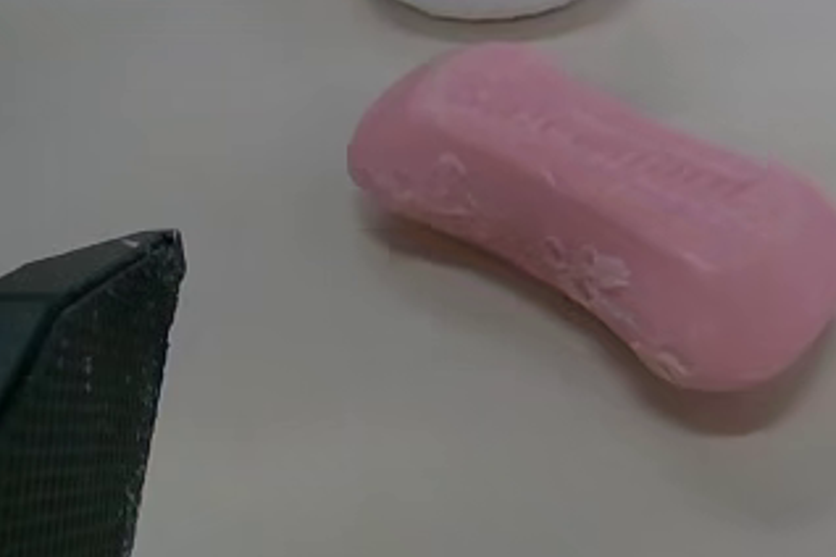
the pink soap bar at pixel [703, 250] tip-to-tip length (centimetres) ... 8.6
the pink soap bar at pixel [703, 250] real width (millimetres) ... 35
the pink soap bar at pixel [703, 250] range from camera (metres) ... 0.160
